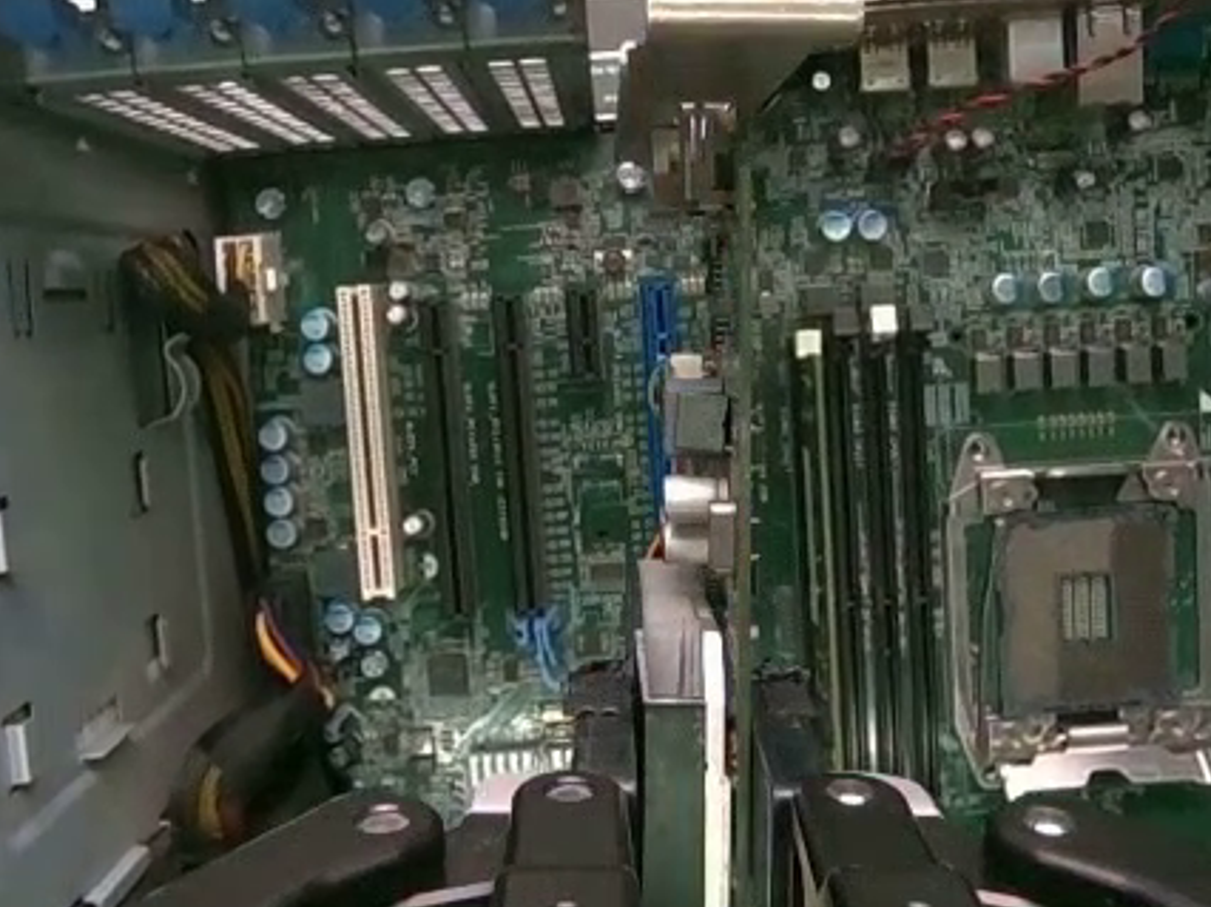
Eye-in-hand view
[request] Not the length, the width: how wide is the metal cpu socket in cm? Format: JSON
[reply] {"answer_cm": 4.8}
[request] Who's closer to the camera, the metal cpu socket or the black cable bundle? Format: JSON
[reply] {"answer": "black cable bundle"}
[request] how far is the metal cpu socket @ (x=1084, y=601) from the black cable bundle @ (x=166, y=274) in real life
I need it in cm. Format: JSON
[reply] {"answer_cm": 25.7}
